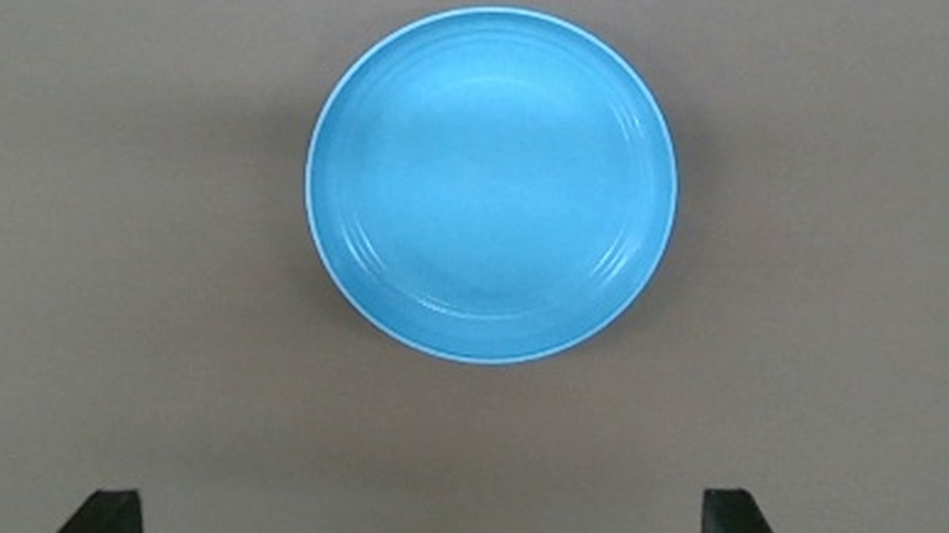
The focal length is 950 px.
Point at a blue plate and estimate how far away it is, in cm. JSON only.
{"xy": [490, 155], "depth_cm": 51.9}
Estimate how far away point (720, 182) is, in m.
0.529
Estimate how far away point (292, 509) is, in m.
0.575
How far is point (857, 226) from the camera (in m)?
0.536
